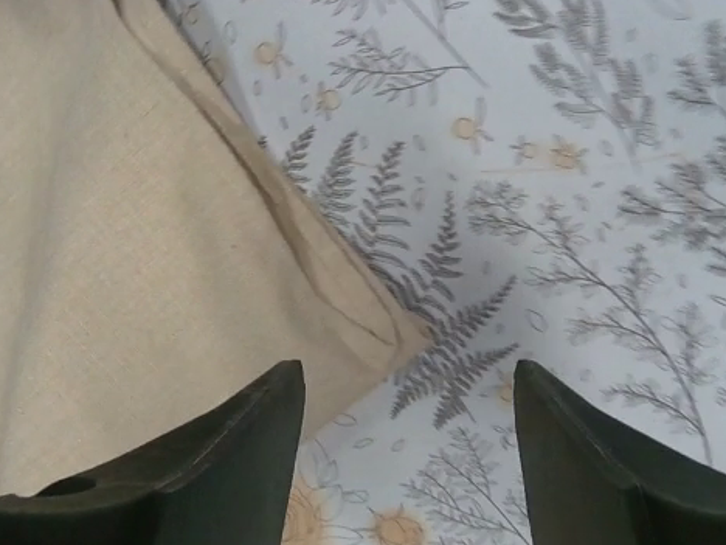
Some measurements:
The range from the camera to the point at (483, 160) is 24.6 centimeters.
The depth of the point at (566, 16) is 23.8 centimeters.
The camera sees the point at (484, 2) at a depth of 24.3 centimeters.
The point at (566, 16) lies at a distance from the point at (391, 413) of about 17.6 centimeters.
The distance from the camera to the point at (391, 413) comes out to 25.7 centimeters.
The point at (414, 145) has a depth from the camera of 25.0 centimeters.
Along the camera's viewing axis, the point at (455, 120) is 24.7 centimeters out.
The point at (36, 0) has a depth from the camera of 27.5 centimeters.
